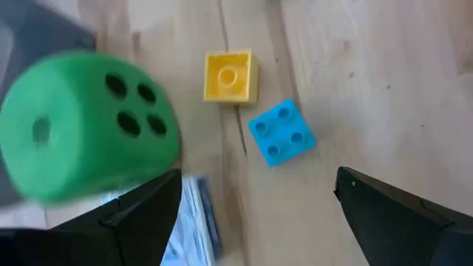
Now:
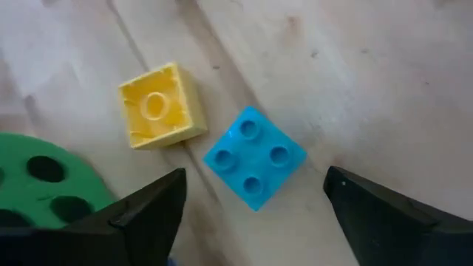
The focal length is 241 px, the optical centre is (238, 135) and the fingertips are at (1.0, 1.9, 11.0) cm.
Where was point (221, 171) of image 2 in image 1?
[256, 135]
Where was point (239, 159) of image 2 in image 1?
[271, 132]
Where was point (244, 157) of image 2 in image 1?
[274, 131]
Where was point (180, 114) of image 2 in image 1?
[242, 89]
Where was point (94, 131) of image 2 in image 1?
[176, 75]
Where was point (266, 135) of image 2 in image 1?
[294, 122]
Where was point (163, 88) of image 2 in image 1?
[237, 67]
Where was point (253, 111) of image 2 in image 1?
[291, 102]
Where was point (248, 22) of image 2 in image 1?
[313, 34]
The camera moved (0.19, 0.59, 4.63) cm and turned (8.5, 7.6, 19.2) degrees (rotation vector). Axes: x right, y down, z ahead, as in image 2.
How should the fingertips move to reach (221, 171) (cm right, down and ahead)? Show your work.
Match in image 1: (256, 135)
Lens distortion: small
With the camera's turn undone = (256, 135) rotated by (-8.5, -7.6, -19.2) degrees = (230, 170)
Shift in x = 230 - 221 = 9 px, too small to triangulate
Depth by eye ≈ 9.2 cm
Right of the camera = (x - centre x) × depth / focal length = (221 - 238) × 9.2 / 241 = -0.6 cm
Down from the camera = (y - centre y) × depth / focal length = (171 - 135) × 9.2 / 241 = 1.4 cm
From the fingertips = (right, down, depth) - fingertips = (-0.6, 1.4, 9.2) - (1.0, 1.9, 11.0) = (-1.6, -0.5, -1.8) cm
Would closing now pinch that exact spot? maybe
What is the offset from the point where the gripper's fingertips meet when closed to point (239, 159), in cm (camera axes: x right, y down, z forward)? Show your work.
Match in image 1: (271, 132)
Lens distortion: small
With the camera's turn undone = (271, 132) rotated by (-8.5, -7.6, -19.2) degrees = (243, 162)
Shift in x = 243 - 239 = 4 px, too small to triangulate
Depth by eye ≈ 9.0 cm
Right of the camera = (x - centre x) × depth / focal length = (239 - 238) × 9.0 / 241 = 0.0 cm
Down from the camera = (y - centre y) × depth / focal length = (159 - 135) × 9.0 / 241 = 0.9 cm
From the fingertips = (right, down, depth) - fingertips = (0.0, 0.9, 9.0) - (1.0, 1.9, 11.0) = (-1.0, -1.0, -2.0) cm
Would closing now pinch that exact spot? maybe
